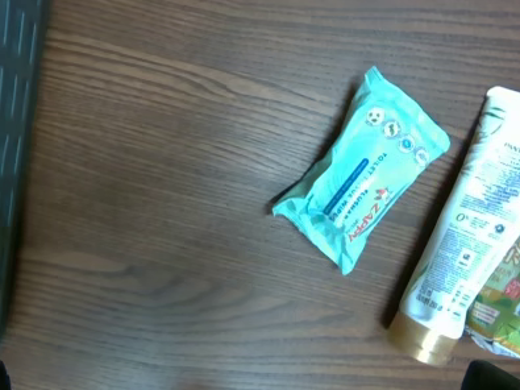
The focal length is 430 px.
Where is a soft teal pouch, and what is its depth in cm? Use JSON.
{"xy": [391, 141], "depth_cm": 30.5}
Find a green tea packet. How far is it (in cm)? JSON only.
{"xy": [508, 316], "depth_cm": 30.3}
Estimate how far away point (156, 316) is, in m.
0.36
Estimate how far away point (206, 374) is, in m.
0.36
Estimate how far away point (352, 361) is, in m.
0.36
